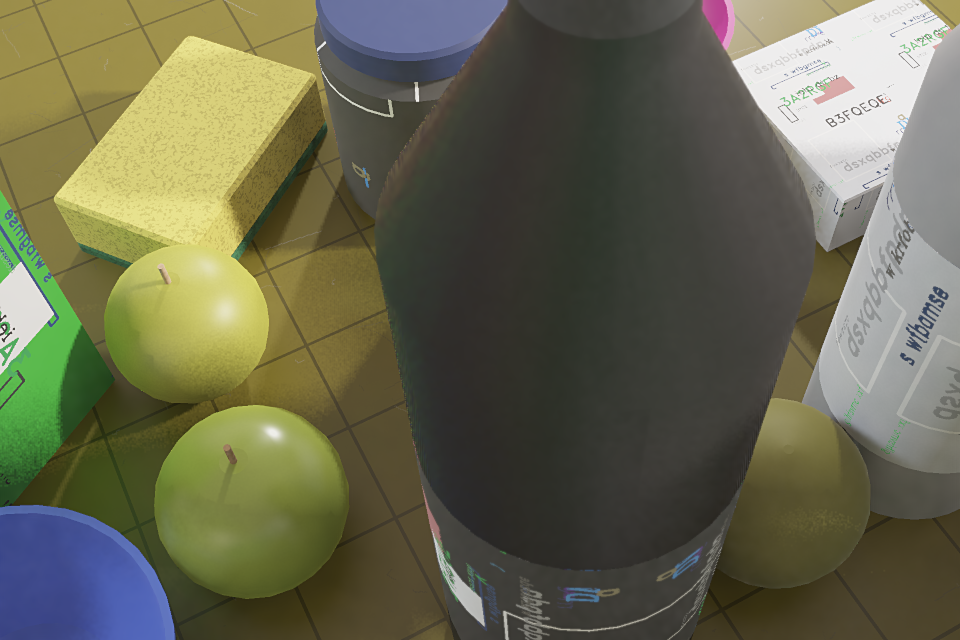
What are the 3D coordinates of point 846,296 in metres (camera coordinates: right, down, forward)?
(0.124, -0.008, 0.395)

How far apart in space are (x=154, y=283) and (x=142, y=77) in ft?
0.613

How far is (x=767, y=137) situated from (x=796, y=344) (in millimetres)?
289

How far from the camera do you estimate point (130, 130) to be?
520 millimetres

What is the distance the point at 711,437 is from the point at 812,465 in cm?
16.8

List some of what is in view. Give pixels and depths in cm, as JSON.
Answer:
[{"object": "sponge", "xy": [195, 156], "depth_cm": 50.9}]

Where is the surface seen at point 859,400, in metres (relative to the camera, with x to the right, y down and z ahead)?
(0.131, 0.028, 0.401)

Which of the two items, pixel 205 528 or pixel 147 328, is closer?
pixel 205 528

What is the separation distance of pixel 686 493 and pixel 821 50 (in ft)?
1.118

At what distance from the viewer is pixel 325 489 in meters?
0.406

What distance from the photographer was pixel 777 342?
0.219 m

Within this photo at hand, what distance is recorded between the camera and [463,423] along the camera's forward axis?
0.233 m

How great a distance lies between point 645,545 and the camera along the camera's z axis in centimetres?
26.7

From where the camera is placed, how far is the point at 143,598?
41.0 cm

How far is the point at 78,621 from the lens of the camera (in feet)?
1.407

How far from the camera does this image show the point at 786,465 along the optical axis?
15.14 inches

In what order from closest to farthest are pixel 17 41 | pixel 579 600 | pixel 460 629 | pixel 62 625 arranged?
pixel 579 600 → pixel 460 629 → pixel 62 625 → pixel 17 41
